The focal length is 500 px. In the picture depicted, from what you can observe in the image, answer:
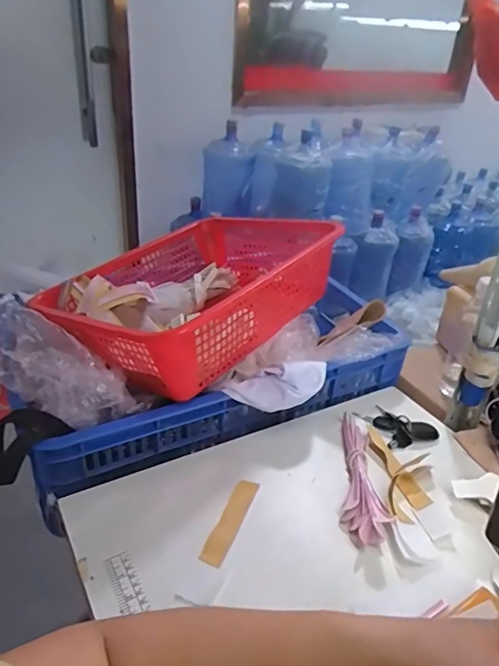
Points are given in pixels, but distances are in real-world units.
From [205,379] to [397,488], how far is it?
0.273m

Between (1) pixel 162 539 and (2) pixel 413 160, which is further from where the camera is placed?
(2) pixel 413 160

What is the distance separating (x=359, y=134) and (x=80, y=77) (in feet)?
4.502

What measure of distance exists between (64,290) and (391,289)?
215.8 cm

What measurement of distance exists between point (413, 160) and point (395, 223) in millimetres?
303

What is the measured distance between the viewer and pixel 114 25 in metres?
1.569

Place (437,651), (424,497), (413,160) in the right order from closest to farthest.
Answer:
(437,651) < (424,497) < (413,160)

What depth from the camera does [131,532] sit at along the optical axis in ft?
1.776

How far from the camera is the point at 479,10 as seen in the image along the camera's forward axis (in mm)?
484

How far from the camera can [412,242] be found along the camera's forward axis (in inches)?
98.65

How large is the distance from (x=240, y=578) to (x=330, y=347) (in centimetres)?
36.5

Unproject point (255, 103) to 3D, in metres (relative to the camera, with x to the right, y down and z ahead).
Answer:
(0.026, -1.092, 2.389)

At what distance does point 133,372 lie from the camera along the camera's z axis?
640 mm

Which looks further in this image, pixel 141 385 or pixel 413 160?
pixel 413 160

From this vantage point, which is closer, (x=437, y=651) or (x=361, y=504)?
(x=437, y=651)

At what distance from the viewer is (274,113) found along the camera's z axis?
223.1 cm

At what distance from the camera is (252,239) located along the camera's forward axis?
0.918 m

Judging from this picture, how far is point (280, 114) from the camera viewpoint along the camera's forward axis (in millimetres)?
2197

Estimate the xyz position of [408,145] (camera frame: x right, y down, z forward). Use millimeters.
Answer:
(761, -896, 2407)

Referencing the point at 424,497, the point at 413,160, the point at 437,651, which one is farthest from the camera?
the point at 413,160

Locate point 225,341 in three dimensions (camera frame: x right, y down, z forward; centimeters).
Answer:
(-3.0, 1.1, 63.9)

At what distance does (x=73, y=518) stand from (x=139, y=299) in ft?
1.071

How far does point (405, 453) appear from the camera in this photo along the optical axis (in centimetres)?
67.8
